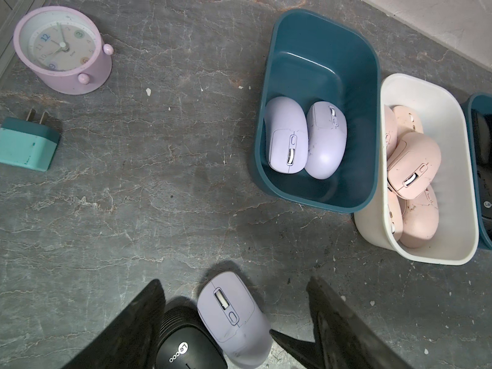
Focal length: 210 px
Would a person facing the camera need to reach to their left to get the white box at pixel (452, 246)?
yes
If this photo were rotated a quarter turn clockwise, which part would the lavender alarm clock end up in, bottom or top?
top
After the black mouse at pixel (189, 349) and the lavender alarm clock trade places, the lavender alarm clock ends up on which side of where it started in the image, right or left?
right
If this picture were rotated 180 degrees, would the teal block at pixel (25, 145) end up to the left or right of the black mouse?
right
